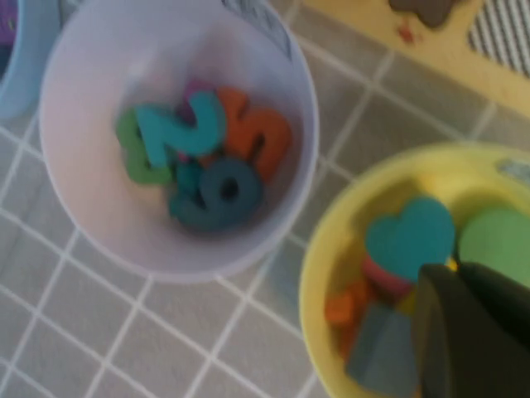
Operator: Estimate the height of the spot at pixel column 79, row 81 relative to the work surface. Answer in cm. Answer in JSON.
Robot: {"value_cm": 3.2}
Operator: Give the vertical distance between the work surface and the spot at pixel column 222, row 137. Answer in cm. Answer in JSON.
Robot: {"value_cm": 2.1}
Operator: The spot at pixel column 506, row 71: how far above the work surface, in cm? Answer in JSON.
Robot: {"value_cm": 0.0}
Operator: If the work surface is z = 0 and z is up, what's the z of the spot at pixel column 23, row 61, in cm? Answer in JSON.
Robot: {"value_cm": 3.9}
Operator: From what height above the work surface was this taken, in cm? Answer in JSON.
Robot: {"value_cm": 23.6}
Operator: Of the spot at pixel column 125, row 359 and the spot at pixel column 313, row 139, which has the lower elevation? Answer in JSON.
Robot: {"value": "spot at pixel column 125, row 359"}
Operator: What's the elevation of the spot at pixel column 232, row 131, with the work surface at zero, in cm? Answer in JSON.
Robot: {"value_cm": 1.6}
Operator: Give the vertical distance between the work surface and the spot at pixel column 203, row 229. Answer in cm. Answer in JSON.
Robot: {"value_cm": 2.4}
